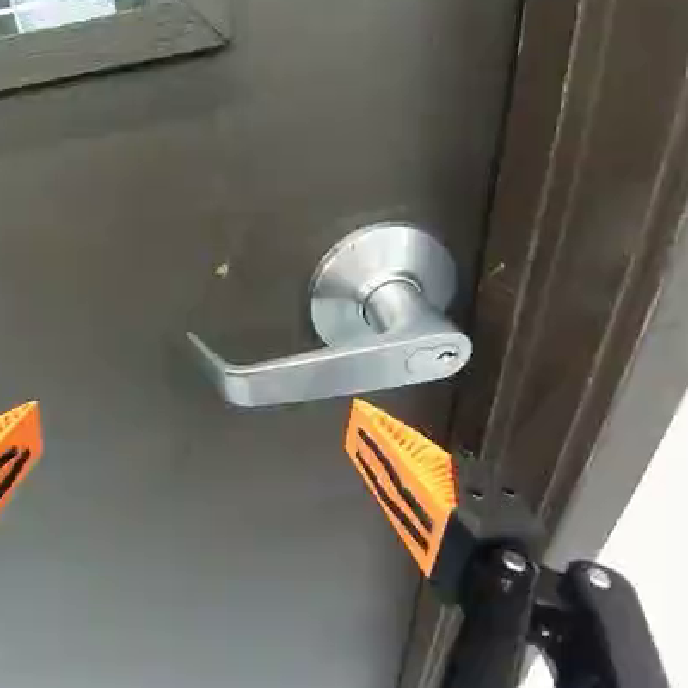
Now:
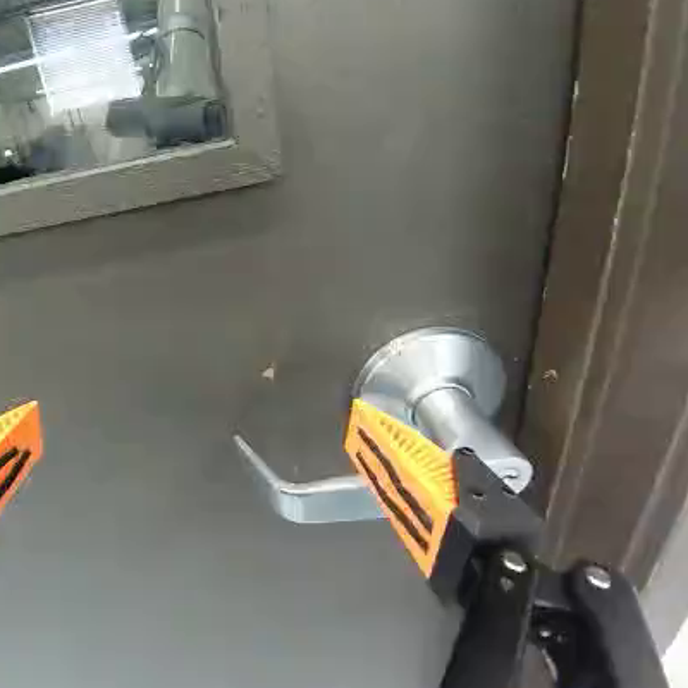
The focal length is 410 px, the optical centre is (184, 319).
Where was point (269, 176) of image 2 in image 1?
[217, 40]
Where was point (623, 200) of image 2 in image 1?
[572, 65]
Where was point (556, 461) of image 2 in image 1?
[501, 356]
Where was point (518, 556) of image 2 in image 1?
on the gripper
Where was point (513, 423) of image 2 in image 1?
[462, 326]
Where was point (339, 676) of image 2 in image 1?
[295, 585]
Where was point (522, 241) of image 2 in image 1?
[475, 126]
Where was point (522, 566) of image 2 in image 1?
on the gripper
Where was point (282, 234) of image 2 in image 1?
[233, 113]
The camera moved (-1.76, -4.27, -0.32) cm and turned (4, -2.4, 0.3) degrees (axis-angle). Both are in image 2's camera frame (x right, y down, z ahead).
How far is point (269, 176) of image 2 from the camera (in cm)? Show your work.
Match in image 1: (217, 40)
Lens distortion: small
With the camera's turn undone = (217, 40) rotated by (-4, 2.4, -0.3) degrees = (231, 79)
Disparity in y = 79 − 176 = -97 px
Pixels from centre = 79 − 319 = -240 px
Depth = (focal length × move down − pixels from centre × move ahead) / disparity = (410 × (-4.27) − (-240) × (-0.32)) / (-97) = (-1750.7 − 76.8) / (-97) = -1827.5 / (-97) = 18.8 cm
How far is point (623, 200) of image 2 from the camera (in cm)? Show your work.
Match in image 1: (572, 65)
Lens distortion: too large to triangulate
Depth ≈ 16.2 cm
